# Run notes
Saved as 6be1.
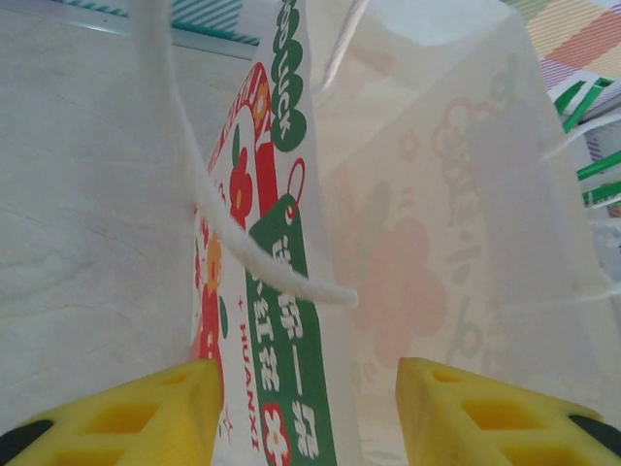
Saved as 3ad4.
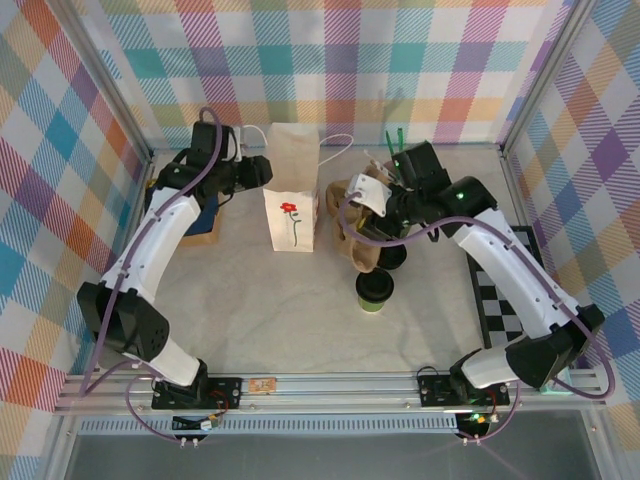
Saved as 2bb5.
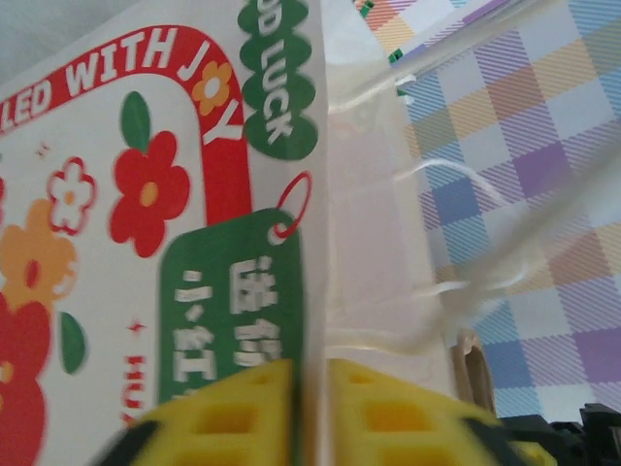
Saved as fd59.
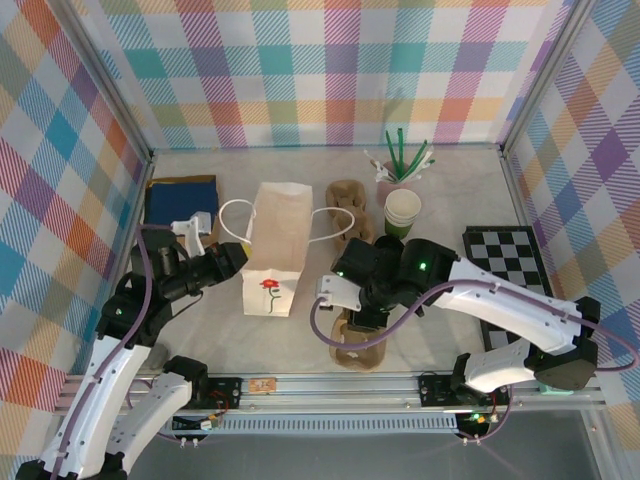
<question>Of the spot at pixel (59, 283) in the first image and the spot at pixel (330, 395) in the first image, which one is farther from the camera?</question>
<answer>The spot at pixel (59, 283) in the first image.</answer>
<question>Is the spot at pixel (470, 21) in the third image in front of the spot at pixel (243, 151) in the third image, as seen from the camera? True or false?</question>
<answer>False.</answer>
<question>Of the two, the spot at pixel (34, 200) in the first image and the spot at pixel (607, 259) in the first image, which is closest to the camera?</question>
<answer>The spot at pixel (34, 200) in the first image.</answer>
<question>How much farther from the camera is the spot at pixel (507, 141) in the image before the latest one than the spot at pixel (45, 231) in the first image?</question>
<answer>0.474 meters.</answer>
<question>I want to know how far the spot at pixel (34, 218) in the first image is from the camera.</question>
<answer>Approx. 0.310 meters.</answer>
